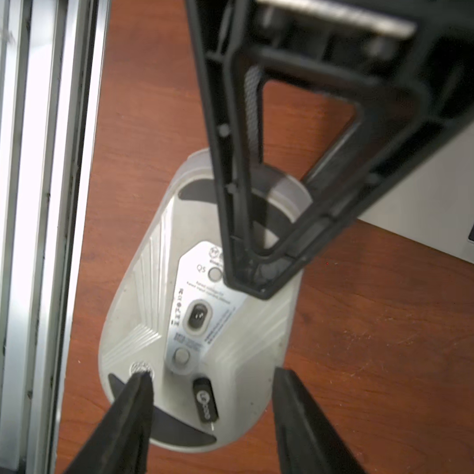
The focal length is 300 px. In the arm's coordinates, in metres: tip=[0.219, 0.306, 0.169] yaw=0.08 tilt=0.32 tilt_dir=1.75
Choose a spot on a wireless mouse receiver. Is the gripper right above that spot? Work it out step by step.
Wireless mouse receiver: pixel (206, 403)
Going straight down, the gripper lands at: (219, 381)
Gap right in the picture ≈ -0.005 m
Gap up in the picture ≈ -0.007 m
Picture right, in the arm's axes = (cos(yaw), sin(yaw)) = (cos(0.08), sin(0.08)) = (0.997, 0.080)
Picture up, in the arm's axes = (-sin(yaw), cos(yaw)) = (-0.080, 0.997)
Move = gap right * picture right + gap up * picture up = -0.005 * (0.997, 0.080) + (-0.007) * (-0.080, 0.997) = (-0.004, -0.007) m
Target = tip + move = (0.219, 0.306) + (-0.004, -0.007) = (0.215, 0.299) m
Length of the move = sqrt((-0.004)^2 + (-0.007)^2) = 0.008 m
Lined up (within 0.02 m)? 0.008 < 0.02, so yes
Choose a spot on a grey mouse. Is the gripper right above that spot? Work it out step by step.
Grey mouse: pixel (135, 317)
Going straight down, the gripper lands at: (219, 381)
Gap right in the picture ≈ -0.029 m
Gap up in the picture ≈ 0.019 m
Picture right, in the arm's axes = (cos(yaw), sin(yaw)) = (cos(0.08), sin(0.08)) = (0.997, 0.080)
Picture up, in the arm's axes = (-sin(yaw), cos(yaw)) = (-0.080, 0.997)
Move = gap right * picture right + gap up * picture up = -0.029 * (0.997, 0.080) + 0.019 * (-0.080, 0.997) = (-0.030, 0.017) m
Target = tip + move = (0.219, 0.306) + (-0.030, 0.017) = (0.189, 0.323) m
Length of the move = sqrt((-0.030)^2 + 0.017^2) = 0.034 m
Lined up (within 0.02 m)? 0.034 >= 0.02, so no
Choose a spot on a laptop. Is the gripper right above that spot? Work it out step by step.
Laptop: pixel (448, 216)
Going straight down, the gripper lands at: (219, 381)
Gap right in the picture ≈ 0.176 m
Gap up in the picture ≈ 0.034 m
Picture right, in the arm's axes = (cos(yaw), sin(yaw)) = (cos(0.08), sin(0.08)) = (0.997, 0.080)
Picture up, in the arm's axes = (-sin(yaw), cos(yaw)) = (-0.080, 0.997)
Move = gap right * picture right + gap up * picture up = 0.176 * (0.997, 0.080) + 0.034 * (-0.080, 0.997) = (0.173, 0.048) m
Target = tip + move = (0.219, 0.306) + (0.173, 0.048) = (0.392, 0.354) m
Length of the move = sqrt(0.173^2 + 0.048^2) = 0.180 m
Lined up (within 0.02 m)? 0.180 >= 0.02, so no
